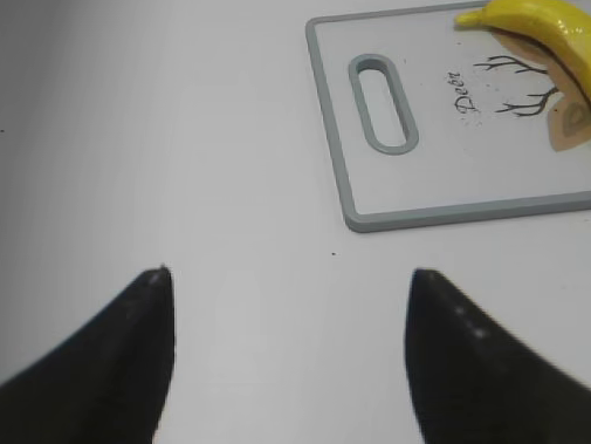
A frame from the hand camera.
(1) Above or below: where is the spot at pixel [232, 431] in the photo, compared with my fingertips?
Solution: below
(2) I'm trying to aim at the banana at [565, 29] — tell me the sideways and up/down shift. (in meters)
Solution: right: 0.221 metres, then up: 0.009 metres
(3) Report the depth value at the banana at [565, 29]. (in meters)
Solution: roughly 0.457 metres
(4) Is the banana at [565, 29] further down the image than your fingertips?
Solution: no
